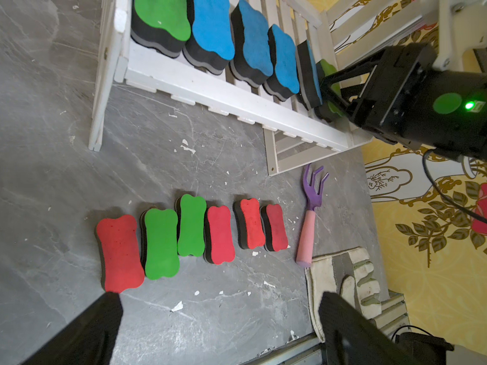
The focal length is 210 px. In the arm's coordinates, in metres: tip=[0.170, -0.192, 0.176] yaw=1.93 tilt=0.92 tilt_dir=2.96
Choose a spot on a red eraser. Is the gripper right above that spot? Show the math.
Red eraser: at (119, 253)
Spot straight below the gripper: (133, 274)
Error right in the picture ≈ -0.015 m
Error up in the picture ≈ 0.019 m
Picture right, in the arm's axes = (cos(yaw), sin(yaw)) = (cos(1.93), sin(1.93)) = (-0.352, 0.936)
Picture up, in the arm's axes = (-sin(yaw), cos(yaw)) = (-0.936, -0.352)
Move = error right × picture right + error up × picture up = -0.015 × (-0.352, 0.936) + 0.019 × (-0.936, -0.352) = (-0.013, -0.021) m
New position = tip + move = (0.170, -0.192) + (-0.013, -0.021) = (0.157, -0.213) m
Distance to move = √((-0.013)² + (-0.021)²) = 0.025 m
Lined up (within 0.02 m)? 0.025 ≥ 0.02, so no
